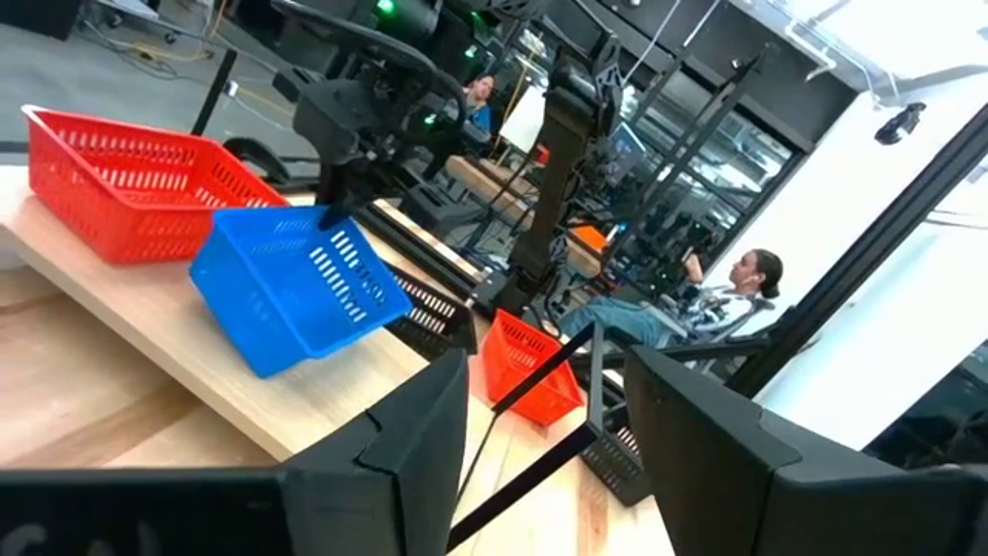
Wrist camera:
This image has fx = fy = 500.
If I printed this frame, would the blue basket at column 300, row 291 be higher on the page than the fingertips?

Yes.

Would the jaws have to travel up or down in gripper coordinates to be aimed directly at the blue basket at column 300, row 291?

Move down.

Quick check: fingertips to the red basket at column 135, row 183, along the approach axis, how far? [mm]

Looks like 310 millimeters.

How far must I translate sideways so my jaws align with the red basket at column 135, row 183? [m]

Approximately 0.308 meters to the left.

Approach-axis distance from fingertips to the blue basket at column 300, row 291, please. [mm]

I'd say 320 millimeters.

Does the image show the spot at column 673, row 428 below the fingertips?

Yes.

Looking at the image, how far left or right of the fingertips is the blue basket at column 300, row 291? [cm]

I'd say 18.9 centimeters to the left.

